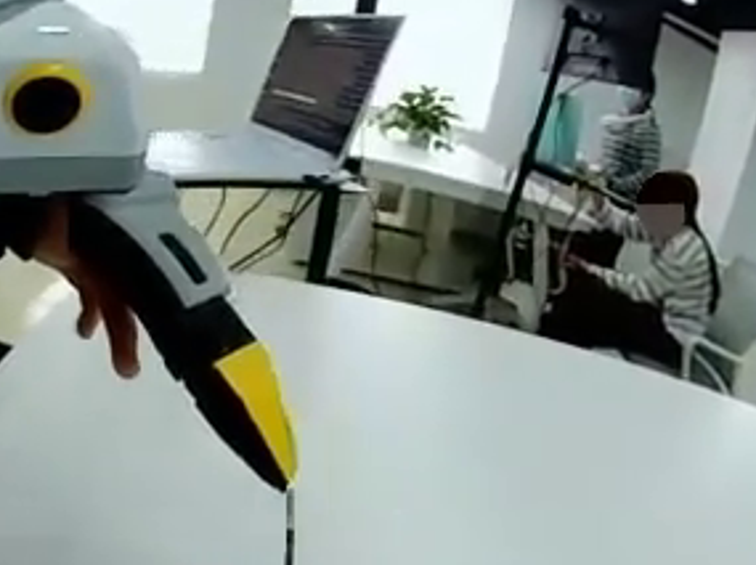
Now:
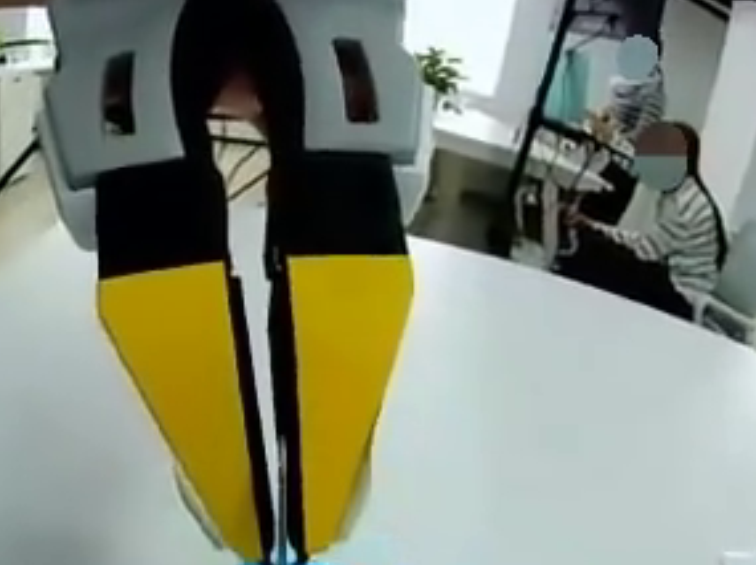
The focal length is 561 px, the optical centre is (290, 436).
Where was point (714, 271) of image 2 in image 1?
[707, 314]
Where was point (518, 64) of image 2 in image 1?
[510, 101]
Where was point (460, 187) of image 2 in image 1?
[451, 226]
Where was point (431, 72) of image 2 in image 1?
[422, 112]
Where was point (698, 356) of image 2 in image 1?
[678, 409]
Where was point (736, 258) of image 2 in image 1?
[727, 297]
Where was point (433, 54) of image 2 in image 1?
[426, 92]
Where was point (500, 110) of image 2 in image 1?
[491, 147]
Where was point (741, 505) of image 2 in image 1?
out of view
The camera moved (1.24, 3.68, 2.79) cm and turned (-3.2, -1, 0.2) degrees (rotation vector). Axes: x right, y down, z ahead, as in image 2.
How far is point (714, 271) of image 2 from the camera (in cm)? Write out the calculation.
Same point in image 1: (707, 314)
Lens distortion: too large to triangulate
Depth by eye ≈ 140.6 cm
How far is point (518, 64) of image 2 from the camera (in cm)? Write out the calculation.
Same point in image 1: (510, 101)
Lens distortion: too large to triangulate
Depth by eye ≈ 311.6 cm
